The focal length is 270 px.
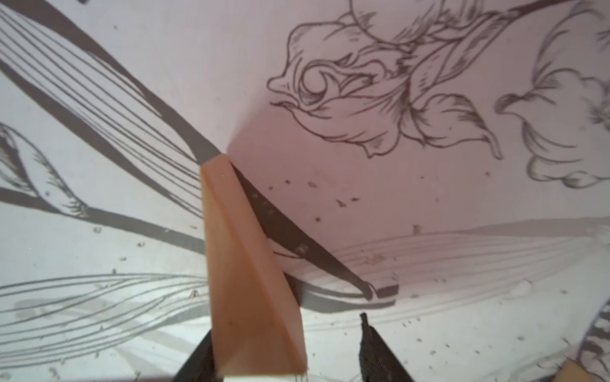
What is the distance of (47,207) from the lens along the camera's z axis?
92 mm

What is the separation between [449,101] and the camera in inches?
3.68

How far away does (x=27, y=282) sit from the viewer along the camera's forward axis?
9.8 centimetres

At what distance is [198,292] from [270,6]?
98mm

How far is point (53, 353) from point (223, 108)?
0.12 metres

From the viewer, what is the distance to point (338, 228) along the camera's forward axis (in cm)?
10.1

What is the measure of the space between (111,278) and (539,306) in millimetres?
175

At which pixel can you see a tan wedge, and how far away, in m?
[246, 288], 0.071 m

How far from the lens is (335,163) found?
0.313 feet

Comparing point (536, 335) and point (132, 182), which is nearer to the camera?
point (132, 182)

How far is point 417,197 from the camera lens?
0.10m

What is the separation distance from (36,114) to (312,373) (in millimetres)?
139

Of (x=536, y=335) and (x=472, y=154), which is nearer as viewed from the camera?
(x=472, y=154)

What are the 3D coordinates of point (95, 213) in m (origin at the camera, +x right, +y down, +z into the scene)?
(-0.077, 0.008, 0.094)

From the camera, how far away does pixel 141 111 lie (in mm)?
87

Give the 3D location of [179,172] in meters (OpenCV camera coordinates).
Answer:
(-0.045, -0.006, 0.092)

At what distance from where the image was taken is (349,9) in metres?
0.08
